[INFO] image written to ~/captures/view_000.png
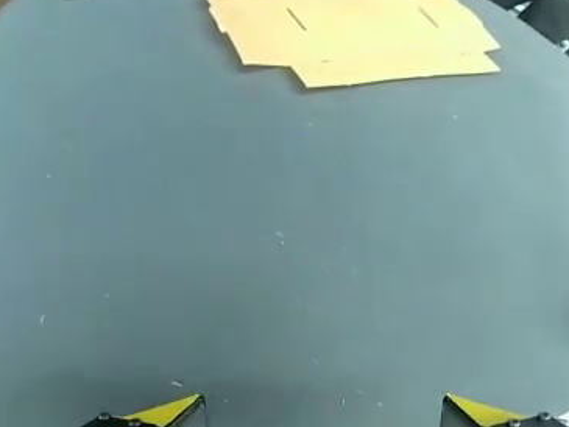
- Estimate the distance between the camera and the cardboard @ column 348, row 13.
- Roughly 32.3 cm.
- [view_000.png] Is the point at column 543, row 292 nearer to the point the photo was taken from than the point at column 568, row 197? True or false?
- True.
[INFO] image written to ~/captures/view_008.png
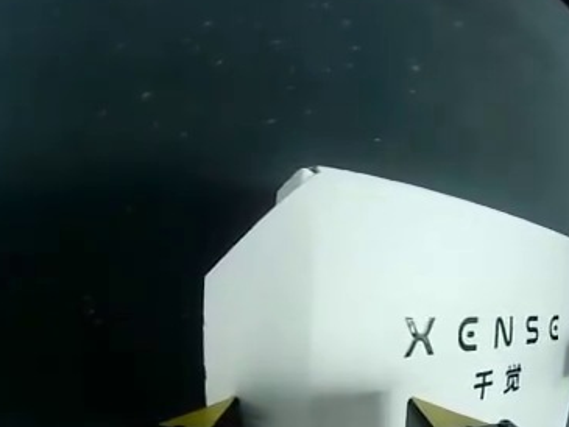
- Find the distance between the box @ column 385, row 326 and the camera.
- Roughly 11.1 cm.
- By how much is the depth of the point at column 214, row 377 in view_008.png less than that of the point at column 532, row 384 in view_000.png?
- 9.1 cm.
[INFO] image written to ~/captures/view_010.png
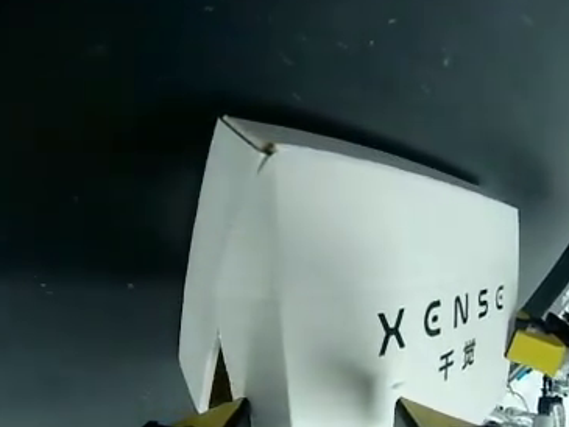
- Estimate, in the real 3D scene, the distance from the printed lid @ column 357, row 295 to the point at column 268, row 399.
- Roughly 4.6 cm.
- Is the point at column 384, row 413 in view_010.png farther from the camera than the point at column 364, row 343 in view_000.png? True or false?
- False.
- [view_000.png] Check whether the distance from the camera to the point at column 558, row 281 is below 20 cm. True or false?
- False.
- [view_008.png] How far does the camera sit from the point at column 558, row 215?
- Roughly 21.4 cm.
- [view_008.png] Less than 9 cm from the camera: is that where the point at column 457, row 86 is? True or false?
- False.
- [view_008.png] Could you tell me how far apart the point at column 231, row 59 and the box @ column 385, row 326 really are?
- Roughly 14.5 cm.
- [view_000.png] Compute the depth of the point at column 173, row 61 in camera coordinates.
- Roughly 25.9 cm.
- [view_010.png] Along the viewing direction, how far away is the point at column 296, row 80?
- Roughly 12.6 cm.
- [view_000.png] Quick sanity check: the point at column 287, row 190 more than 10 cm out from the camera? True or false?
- True.
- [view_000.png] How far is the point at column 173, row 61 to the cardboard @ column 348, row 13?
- Roughly 19.9 cm.
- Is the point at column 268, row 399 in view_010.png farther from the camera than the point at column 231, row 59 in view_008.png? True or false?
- False.
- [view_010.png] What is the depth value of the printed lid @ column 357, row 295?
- Roughly 10.0 cm.
